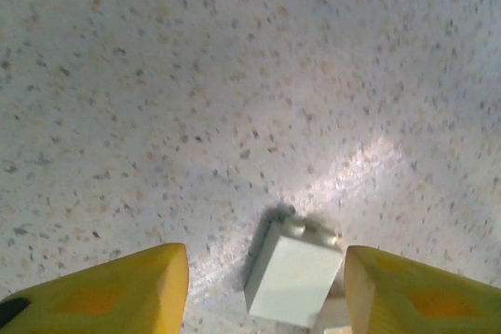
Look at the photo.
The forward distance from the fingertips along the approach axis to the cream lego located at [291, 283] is 4.2 centimeters.
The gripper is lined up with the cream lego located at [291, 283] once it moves 1.1 centimeters right and 5.6 centimeters down.
